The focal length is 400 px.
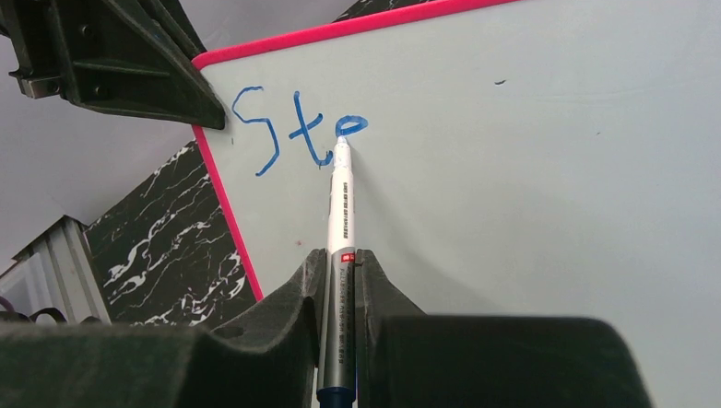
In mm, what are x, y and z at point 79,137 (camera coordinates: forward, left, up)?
(558, 394, 93)

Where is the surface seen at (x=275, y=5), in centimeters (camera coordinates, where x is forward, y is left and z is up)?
(63.0, 13.4, 31.1)

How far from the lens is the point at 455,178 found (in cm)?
18.5

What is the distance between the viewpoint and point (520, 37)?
15.3cm

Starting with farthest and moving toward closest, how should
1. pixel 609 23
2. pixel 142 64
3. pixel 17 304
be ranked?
pixel 17 304 → pixel 142 64 → pixel 609 23

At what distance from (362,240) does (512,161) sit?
0.086m

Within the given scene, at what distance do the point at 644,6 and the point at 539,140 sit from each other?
0.056 meters

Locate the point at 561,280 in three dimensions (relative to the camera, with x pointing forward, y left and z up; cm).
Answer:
(18.7, -9.5, -3.6)

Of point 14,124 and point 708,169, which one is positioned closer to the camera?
point 708,169

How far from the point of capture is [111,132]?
58.0 centimetres

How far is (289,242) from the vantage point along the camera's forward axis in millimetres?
232

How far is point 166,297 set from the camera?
1.501ft

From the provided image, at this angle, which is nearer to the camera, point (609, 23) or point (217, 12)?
point (609, 23)

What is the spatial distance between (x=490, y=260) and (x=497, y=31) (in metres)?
0.103

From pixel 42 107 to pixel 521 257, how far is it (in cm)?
60.5

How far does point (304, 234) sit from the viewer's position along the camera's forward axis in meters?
0.227

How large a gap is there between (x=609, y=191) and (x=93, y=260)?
1.972 feet

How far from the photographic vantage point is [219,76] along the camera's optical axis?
8.01 inches

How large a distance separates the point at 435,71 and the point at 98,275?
1.738ft

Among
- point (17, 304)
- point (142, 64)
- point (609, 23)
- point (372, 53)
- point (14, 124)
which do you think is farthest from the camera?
point (17, 304)

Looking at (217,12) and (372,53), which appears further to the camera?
(217,12)

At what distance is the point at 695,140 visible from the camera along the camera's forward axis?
14.7cm

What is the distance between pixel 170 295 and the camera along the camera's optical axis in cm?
45.6
